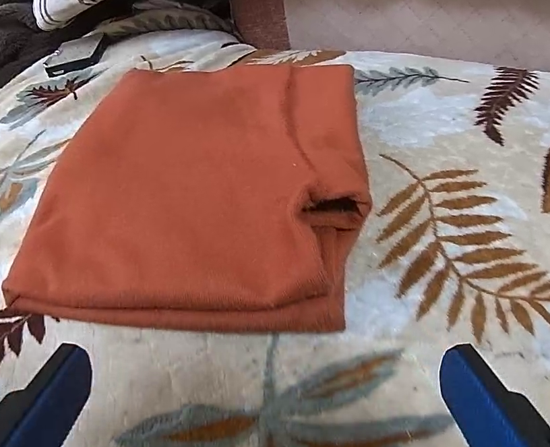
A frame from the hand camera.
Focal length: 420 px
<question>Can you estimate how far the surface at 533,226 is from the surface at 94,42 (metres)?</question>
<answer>0.61 m</answer>
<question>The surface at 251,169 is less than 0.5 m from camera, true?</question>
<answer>yes</answer>
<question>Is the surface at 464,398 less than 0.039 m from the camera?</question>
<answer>no</answer>
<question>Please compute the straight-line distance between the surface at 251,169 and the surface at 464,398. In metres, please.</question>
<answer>0.21 m</answer>
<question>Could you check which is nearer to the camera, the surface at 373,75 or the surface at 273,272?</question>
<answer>the surface at 273,272</answer>
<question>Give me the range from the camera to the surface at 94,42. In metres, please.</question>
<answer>0.55 m</answer>
